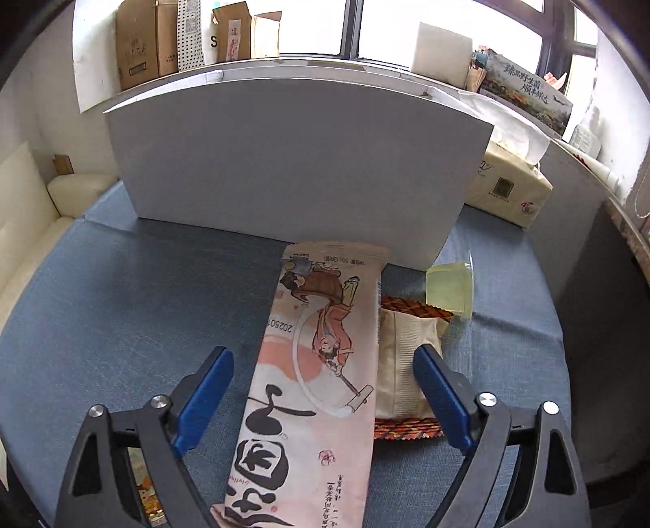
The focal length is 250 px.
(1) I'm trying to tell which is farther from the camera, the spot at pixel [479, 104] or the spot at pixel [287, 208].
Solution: the spot at pixel [479, 104]
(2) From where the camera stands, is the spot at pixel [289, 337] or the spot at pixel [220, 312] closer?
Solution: the spot at pixel [289, 337]
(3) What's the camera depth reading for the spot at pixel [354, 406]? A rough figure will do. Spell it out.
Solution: ninety-nine millimetres
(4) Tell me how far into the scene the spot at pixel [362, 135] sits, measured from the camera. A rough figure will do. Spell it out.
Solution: one hundred fourteen millimetres
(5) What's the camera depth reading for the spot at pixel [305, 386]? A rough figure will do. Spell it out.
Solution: one hundred three millimetres
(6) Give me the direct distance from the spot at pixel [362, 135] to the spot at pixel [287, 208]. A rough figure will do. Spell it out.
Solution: seventy-two millimetres
